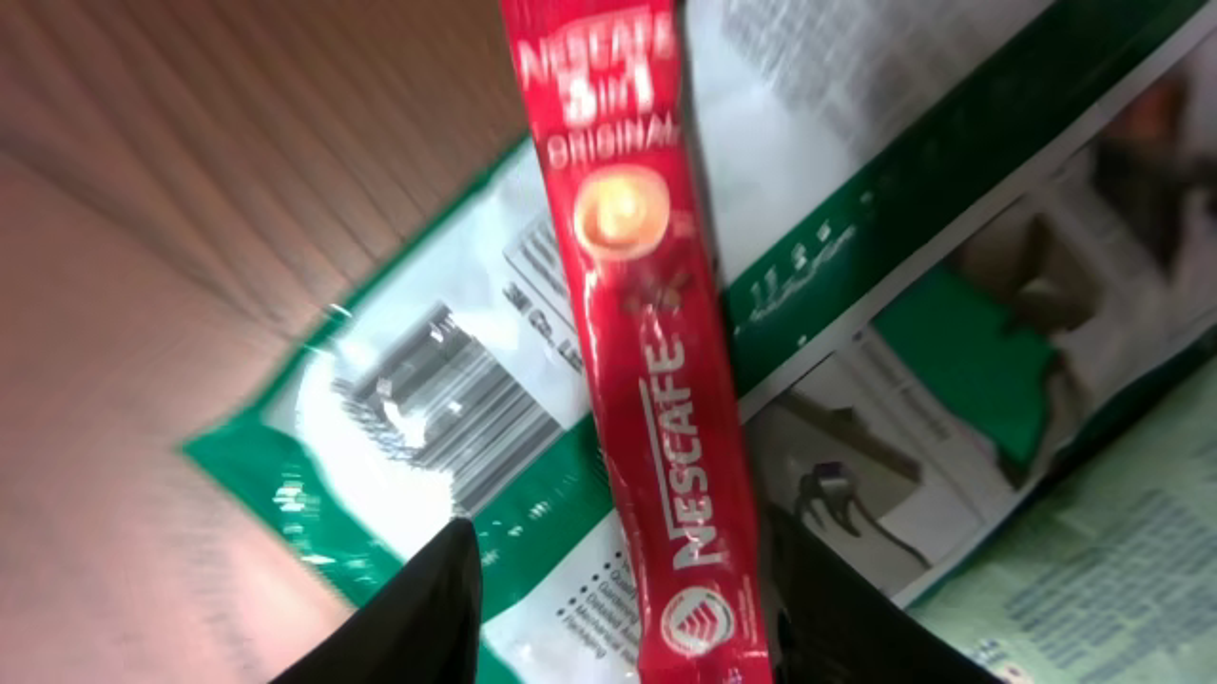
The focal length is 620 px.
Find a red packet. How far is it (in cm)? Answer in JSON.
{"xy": [594, 46], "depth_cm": 11.4}
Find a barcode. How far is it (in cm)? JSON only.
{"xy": [442, 407], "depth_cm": 12.7}
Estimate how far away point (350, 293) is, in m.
0.129
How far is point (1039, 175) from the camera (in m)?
0.119
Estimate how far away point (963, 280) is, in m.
0.122
